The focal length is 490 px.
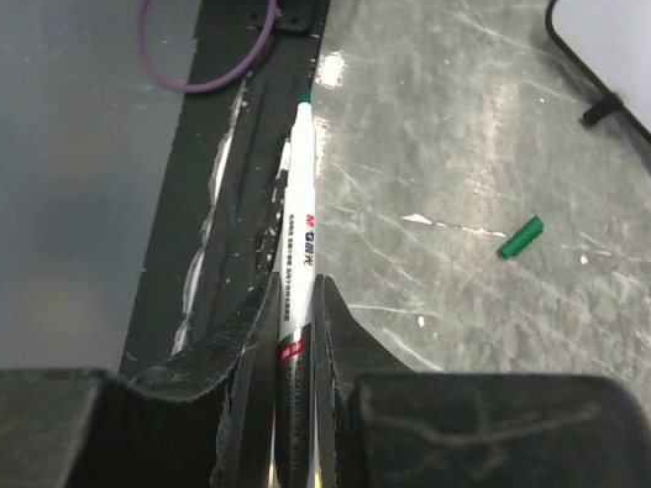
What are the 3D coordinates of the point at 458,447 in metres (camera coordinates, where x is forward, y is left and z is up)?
(0.032, -0.009, -0.013)

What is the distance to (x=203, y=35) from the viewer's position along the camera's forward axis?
46.6 centimetres

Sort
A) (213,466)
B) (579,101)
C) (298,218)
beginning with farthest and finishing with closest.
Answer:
(579,101) → (298,218) → (213,466)

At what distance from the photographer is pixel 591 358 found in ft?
1.291

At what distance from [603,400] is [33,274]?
51.3cm

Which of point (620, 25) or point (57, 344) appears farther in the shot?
point (57, 344)

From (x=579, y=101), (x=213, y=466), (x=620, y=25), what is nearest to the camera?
(x=213, y=466)

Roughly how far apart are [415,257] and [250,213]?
152mm

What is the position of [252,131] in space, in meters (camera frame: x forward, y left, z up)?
(0.448, 0.068, 0.105)

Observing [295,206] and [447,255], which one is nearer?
[295,206]

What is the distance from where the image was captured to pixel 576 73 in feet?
1.395

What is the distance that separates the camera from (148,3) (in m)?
0.480

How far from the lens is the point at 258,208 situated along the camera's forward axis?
43.9 cm

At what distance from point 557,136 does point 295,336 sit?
37.6 cm

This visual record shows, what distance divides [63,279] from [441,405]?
487 mm

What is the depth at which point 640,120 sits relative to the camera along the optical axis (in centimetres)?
39.2

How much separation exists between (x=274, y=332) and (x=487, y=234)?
330 mm

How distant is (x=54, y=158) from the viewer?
0.467 metres

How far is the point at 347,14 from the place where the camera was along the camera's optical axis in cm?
45.7

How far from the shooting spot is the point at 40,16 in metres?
0.493

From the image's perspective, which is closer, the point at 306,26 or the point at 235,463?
the point at 235,463

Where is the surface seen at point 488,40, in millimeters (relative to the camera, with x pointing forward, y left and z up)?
(438, -149, 186)

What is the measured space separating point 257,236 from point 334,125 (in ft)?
0.406
